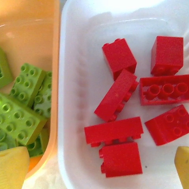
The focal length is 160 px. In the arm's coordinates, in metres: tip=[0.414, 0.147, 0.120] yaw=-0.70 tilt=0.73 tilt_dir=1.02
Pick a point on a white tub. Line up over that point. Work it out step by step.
White tub: pixel (77, 51)
Spot straight below the gripper: (111, 147)
Offset right in the image ~ -0.044 m
Offset up in the image ~ 0.125 m
Image right, in the arm's axes = (cos(yaw), sin(yaw)) = (cos(-0.70), sin(-0.70)) = (0.765, -0.644)
Image up, in the arm's axes = (-sin(yaw), cos(yaw)) = (0.644, 0.765)
Move = offset right * image right + offset up * image up = -0.044 * (0.765, -0.644) + 0.125 * (0.644, 0.765) = (0.047, 0.124) m
New position = tip + move = (0.414, 0.147) + (0.047, 0.124) = (0.461, 0.271) m
Distance to move = sqrt(0.047**2 + 0.124**2) = 0.133 m
Lined up already (within 0.02 m)? 0.133 >= 0.02, so no
